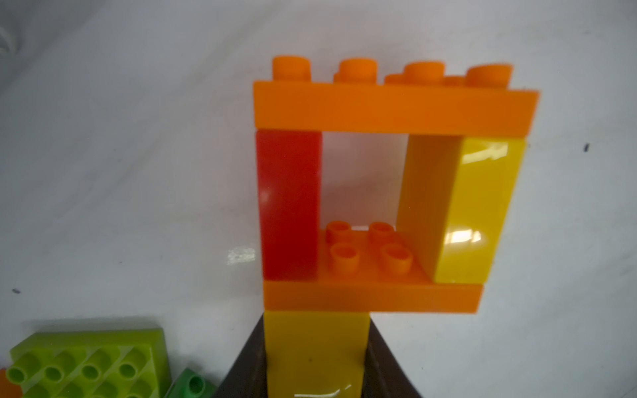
Q1. How far does the green brick at (83, 364) sit to either side of the jaws? No need to be exact. Reply in plain English.
A1. Measured sideways from the fingers, the position of the green brick at (83, 364) is 10 centimeters left.

Q2. Please report the up or down distance, in the wrist camera image, between the gripper's pointing line and the green brick at (83, 364). No need to be exact. Reply in plain English.
A2. Relative to where the jaws point in the wrist view, the green brick at (83, 364) is 2 centimeters down.

